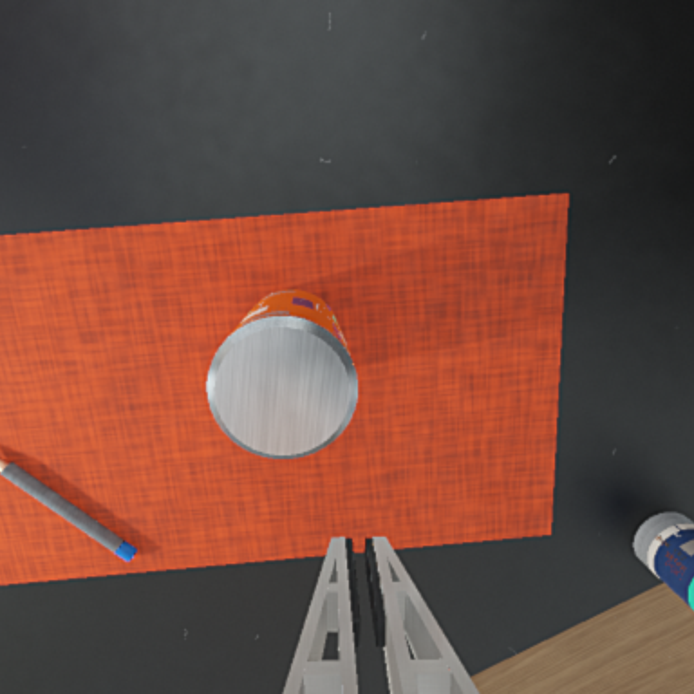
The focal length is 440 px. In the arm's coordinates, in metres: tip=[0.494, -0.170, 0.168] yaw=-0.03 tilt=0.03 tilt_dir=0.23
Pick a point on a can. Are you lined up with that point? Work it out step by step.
Can: at (284, 378)
Going straight down, the gripper lands at: (329, 375)
Error right in the image ≈ -0.024 m
Error up in the image ≈ 0.036 m
Image right, in the arm's axes = (cos(yaw), sin(yaw)) = (cos(-0.03), sin(-0.03)) = (1.000, -0.030)
Image up, in the arm's axes = (-sin(yaw), cos(yaw)) = (0.030, 1.000)
Move = error right × image right + error up × image up = -0.024 × (1.000, -0.030) + 0.036 × (0.030, 1.000) = (-0.023, 0.037) m
Goal = tip + move = (0.494, -0.170) + (-0.023, 0.037) = (0.471, -0.133) m
Length of the move = √((-0.023)² + 0.037²) = 0.044 m
Lined up (within 0.02 m)? 0.044 ≥ 0.02, so no
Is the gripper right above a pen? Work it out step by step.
Pen: at (62, 506)
Going straight down, the gripper lands at: (329, 375)
Error right in the image ≈ -0.196 m
Error up in the image ≈ -0.094 m
Image right, in the arm's axes = (cos(yaw), sin(yaw)) = (cos(-0.03), sin(-0.03)) = (1.000, -0.030)
Image up, in the arm's axes = (-sin(yaw), cos(yaw)) = (0.030, 1.000)
Move = error right × image right + error up × image up = -0.196 × (1.000, -0.030) + (-0.094) × (0.030, 1.000) = (-0.199, -0.088) m
Goal = tip + move = (0.494, -0.170) + (-0.199, -0.088) = (0.295, -0.258) m
Length of the move = √((-0.199)² + (-0.088)²) = 0.218 m
Lined up (within 0.02 m)? 0.218 ≥ 0.02, so no
